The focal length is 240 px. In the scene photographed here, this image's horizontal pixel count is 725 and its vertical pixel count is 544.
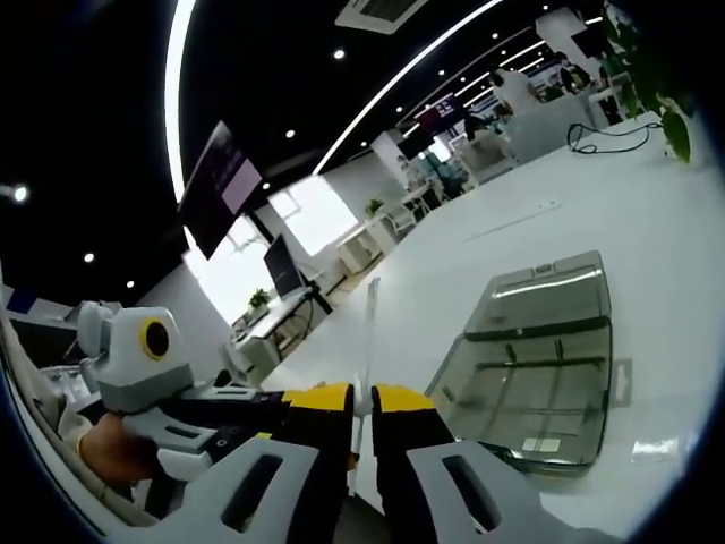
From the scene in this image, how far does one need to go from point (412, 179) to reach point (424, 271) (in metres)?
3.897

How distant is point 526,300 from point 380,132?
20.411ft

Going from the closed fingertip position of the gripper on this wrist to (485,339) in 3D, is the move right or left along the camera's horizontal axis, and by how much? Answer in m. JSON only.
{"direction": "right", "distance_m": 0.120}

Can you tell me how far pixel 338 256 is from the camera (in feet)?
17.485

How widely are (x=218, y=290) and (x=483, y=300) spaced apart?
488.4 centimetres

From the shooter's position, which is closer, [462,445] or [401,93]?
[462,445]

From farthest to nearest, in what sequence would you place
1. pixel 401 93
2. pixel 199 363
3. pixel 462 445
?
pixel 401 93 > pixel 199 363 > pixel 462 445

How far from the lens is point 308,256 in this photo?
5.092 metres

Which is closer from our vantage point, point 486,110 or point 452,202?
point 452,202

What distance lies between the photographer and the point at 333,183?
5.482 m

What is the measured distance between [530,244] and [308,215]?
17.513ft

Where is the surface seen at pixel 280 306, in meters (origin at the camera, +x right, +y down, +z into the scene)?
(-0.376, 0.133, 1.033)

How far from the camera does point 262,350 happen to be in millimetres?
2222

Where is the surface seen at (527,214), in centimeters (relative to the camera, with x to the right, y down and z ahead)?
(37.2, -14.1, 43.9)

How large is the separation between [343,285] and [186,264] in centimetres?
337.0

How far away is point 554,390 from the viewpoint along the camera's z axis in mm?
138

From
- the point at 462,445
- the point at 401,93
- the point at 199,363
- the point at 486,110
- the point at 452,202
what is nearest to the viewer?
the point at 462,445

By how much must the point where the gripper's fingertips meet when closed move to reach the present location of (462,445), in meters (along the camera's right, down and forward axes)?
(0.027, -0.009, -0.069)

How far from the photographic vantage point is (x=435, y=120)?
7.375 ft

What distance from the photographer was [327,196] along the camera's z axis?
5560mm

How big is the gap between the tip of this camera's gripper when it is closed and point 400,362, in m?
0.232

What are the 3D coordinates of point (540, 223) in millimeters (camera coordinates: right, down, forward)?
(346, -104, 366)

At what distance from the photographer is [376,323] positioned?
51.8 cm

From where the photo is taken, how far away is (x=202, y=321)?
12.584 feet

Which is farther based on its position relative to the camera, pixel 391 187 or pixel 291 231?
pixel 391 187

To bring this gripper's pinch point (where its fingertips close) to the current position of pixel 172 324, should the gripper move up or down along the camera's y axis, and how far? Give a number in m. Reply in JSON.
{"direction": "up", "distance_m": 0.028}

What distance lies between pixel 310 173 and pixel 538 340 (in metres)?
6.113
